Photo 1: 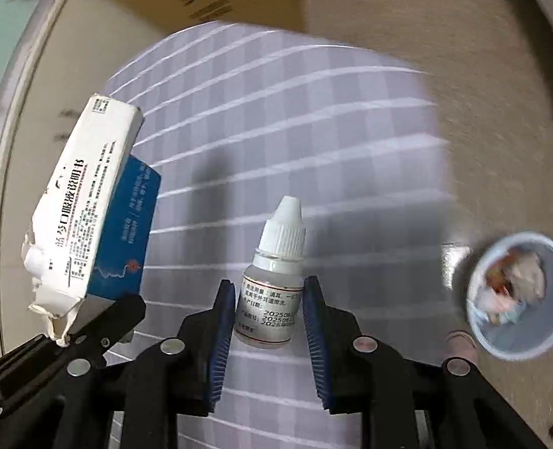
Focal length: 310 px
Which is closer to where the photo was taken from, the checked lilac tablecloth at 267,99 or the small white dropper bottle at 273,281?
The small white dropper bottle.
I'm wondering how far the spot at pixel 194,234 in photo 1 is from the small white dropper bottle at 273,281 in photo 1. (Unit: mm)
149 millimeters.
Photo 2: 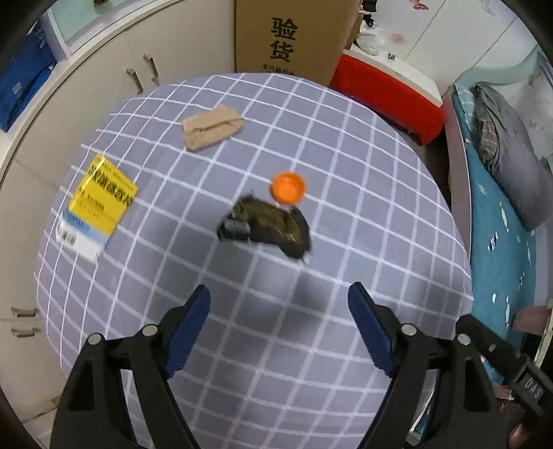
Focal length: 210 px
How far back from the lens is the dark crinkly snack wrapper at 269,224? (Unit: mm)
177 millimeters.
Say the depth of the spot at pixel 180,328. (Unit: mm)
75 millimeters.
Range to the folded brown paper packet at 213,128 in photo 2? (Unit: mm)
191 millimeters.
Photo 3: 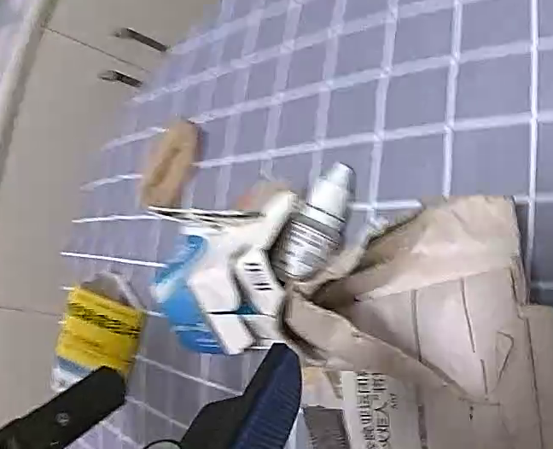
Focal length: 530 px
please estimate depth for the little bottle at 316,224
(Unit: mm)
237 millimeters.
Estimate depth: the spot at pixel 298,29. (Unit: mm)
303 millimeters.
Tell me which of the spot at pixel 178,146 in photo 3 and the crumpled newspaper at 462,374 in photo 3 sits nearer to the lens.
The crumpled newspaper at 462,374 in photo 3.
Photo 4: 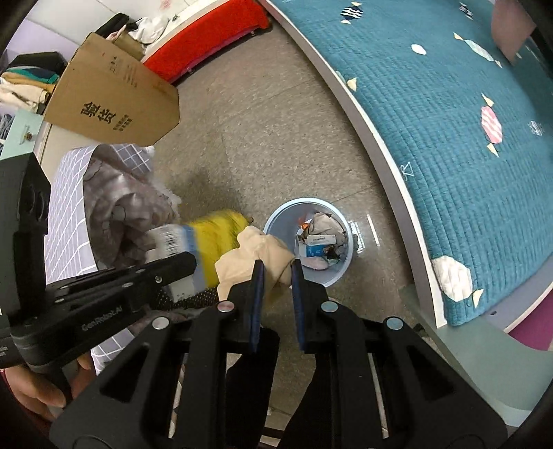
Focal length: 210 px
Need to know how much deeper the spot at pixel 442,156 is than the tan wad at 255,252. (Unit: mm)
171 millimeters.
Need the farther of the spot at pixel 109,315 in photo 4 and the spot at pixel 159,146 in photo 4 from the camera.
The spot at pixel 159,146 in photo 4.
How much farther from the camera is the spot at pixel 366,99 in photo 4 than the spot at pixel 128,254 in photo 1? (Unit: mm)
202 millimeters.
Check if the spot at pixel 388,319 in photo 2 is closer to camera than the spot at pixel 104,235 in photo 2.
Yes.
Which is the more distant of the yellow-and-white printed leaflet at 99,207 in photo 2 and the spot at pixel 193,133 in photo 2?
The spot at pixel 193,133 in photo 2.
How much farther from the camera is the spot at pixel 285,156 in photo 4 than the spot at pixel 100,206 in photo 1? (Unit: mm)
757 millimeters.
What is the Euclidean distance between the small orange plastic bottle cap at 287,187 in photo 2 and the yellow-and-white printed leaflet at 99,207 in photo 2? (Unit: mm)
181 millimeters.
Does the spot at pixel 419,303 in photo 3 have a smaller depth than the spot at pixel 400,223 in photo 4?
Yes.
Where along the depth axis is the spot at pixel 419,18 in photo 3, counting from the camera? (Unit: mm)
238 millimeters.
